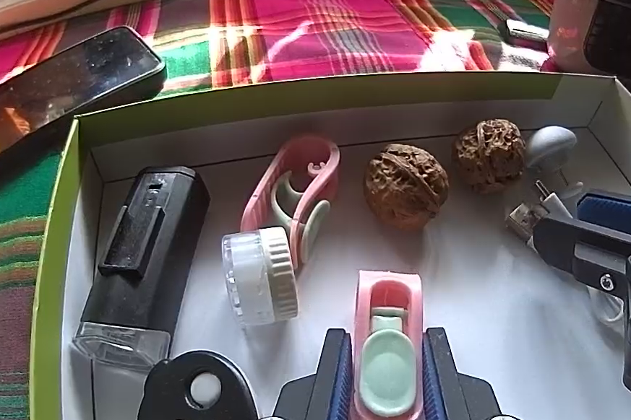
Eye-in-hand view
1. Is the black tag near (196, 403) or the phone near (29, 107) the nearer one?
black tag
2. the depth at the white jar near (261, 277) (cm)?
11.2
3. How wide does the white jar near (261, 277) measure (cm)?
1.9
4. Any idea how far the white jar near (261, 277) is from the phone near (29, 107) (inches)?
6.5
